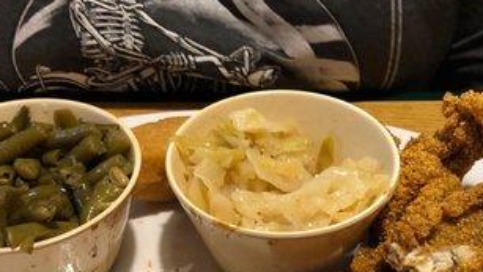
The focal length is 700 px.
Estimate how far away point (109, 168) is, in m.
0.312
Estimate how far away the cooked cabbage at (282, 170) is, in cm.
32.1
